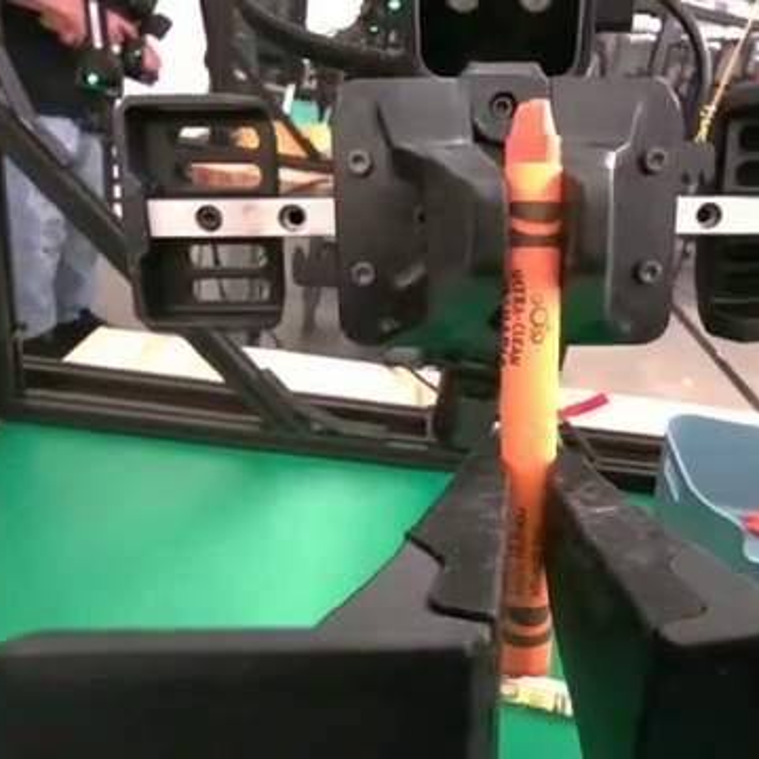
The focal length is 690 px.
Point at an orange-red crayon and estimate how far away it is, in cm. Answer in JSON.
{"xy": [526, 317], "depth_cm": 9.8}
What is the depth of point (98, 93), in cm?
155.3
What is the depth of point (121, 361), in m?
0.61
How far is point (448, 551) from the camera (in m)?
0.07
